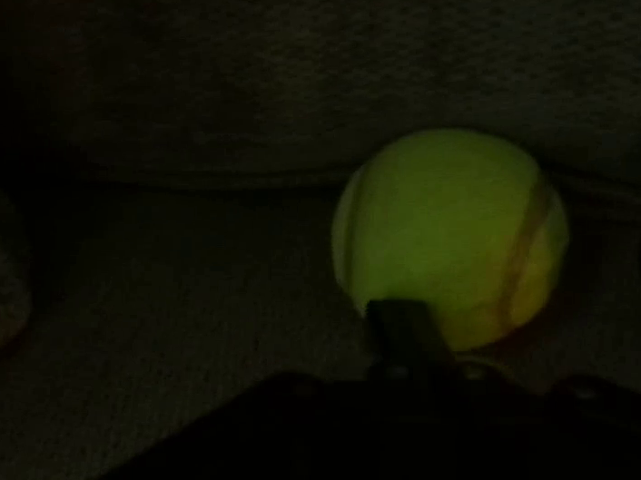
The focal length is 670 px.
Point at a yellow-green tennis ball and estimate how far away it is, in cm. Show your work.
Location: (448, 225)
Edges: (342, 193), (558, 275)
Apparent span = √((558 - 342)² + (275 - 193)²) = 231 px
Actual span ≈ 5.8 cm
Depth = focal length × actual span / apparent span = 670 × 5.8 / 231 = 16.8 cm
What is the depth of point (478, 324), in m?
0.163
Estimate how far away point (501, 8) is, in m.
0.150
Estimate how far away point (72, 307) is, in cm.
21.2
